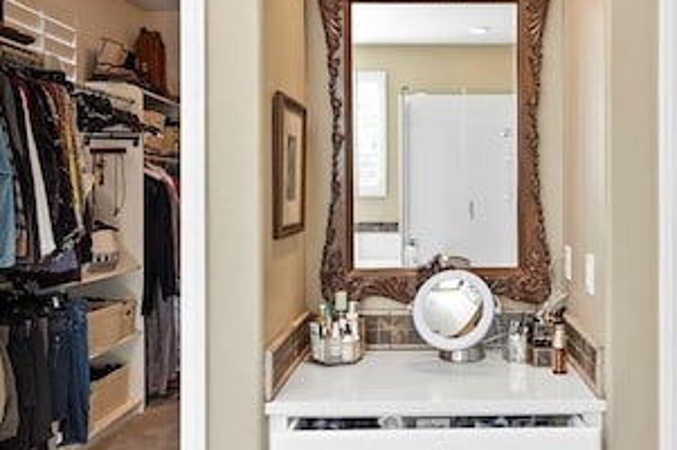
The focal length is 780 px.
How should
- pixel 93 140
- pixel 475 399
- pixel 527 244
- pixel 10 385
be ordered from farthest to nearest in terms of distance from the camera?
pixel 93 140 → pixel 10 385 → pixel 527 244 → pixel 475 399

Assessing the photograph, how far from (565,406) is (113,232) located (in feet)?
10.1

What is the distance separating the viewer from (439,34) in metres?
2.67

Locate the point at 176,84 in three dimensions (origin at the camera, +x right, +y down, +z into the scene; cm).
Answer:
(-104, -94, 539)

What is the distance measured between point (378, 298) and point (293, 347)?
1.43ft

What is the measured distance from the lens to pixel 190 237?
80.9 inches

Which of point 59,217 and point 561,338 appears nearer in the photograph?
point 561,338

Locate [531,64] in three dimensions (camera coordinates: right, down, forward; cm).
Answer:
(67, -56, 262)

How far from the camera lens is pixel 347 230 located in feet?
8.99

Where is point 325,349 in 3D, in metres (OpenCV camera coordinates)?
(-0.03, 0.39, 2.49)

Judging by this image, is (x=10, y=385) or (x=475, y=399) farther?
(x=10, y=385)

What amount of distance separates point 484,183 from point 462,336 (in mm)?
594

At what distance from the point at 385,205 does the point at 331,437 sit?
39.2 inches

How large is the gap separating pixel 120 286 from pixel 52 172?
1456 mm

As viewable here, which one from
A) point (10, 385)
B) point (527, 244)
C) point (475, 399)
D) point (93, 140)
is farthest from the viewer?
point (93, 140)

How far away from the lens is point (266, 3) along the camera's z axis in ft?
6.87

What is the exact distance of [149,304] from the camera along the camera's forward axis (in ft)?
15.8

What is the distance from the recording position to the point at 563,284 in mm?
2623

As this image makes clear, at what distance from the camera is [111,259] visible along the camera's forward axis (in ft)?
14.5

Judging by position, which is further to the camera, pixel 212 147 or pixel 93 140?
pixel 93 140

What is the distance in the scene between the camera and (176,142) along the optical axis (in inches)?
207

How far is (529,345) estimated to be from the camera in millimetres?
2418

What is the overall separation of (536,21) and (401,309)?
43.6 inches
